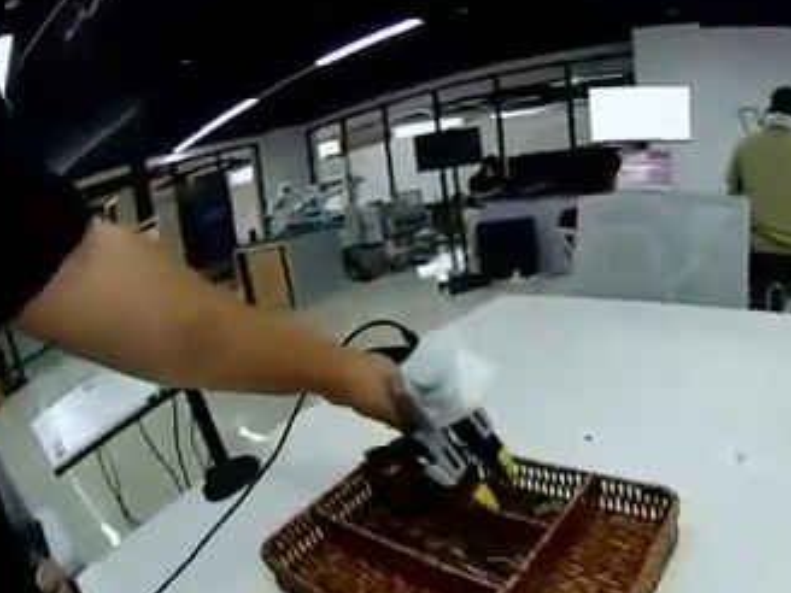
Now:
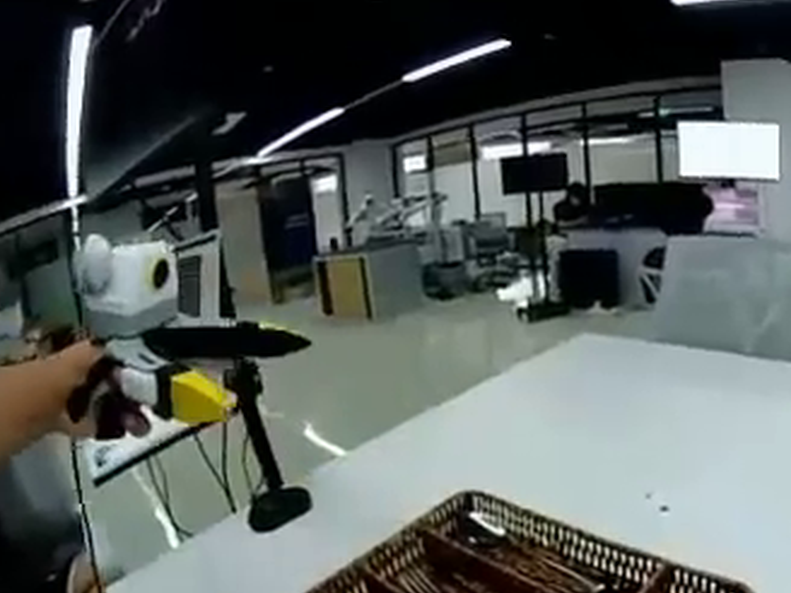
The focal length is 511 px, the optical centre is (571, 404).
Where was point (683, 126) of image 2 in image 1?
[594, 93]
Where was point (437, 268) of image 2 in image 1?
[357, 250]
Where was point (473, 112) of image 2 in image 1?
[386, 92]
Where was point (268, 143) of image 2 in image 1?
[185, 138]
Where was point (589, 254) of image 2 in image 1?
[506, 224]
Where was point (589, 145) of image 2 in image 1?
[502, 118]
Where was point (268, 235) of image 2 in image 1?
[187, 233]
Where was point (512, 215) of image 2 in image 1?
[428, 192]
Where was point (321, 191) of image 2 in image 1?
[238, 183]
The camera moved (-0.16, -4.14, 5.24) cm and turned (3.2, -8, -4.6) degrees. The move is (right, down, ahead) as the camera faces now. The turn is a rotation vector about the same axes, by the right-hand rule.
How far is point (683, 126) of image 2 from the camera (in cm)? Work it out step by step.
Same point in image 1: (594, 93)
Lens distortion: too large to triangulate
Depth by eye ≈ 264.4 cm
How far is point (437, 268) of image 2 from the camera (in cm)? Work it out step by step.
Same point in image 1: (357, 250)
Lens distortion: too large to triangulate
Depth by eye ≈ 565.1 cm
